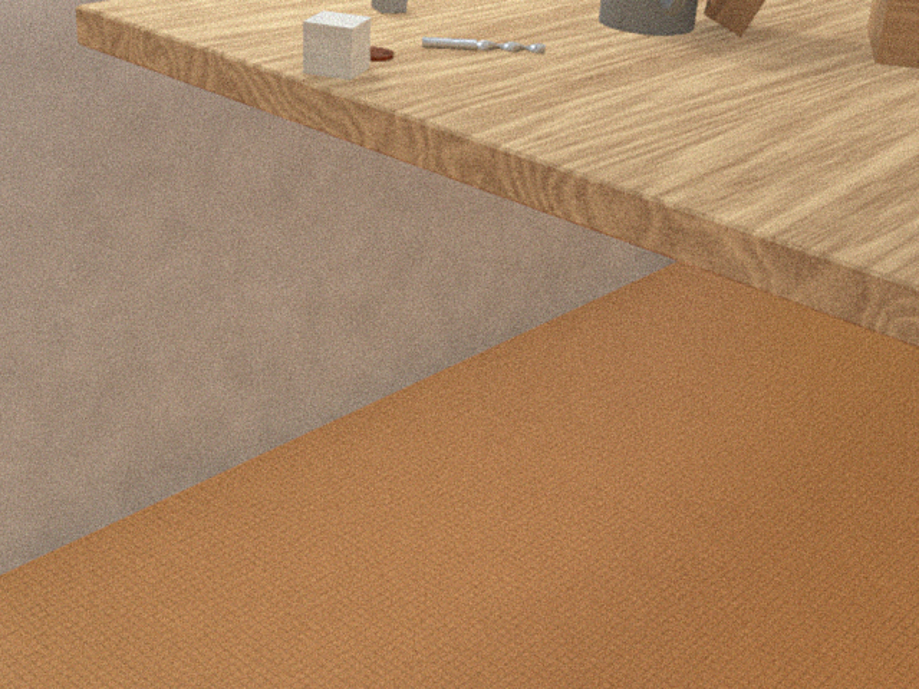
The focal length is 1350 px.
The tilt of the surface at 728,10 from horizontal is 90 degrees.
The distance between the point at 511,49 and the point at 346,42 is 0.145 m.
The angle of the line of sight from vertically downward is 63 degrees.
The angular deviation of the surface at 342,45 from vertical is 0 degrees.
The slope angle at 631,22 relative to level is 90 degrees.
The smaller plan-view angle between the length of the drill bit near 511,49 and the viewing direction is 87 degrees.
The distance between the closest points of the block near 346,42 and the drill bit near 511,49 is 0.067 m.
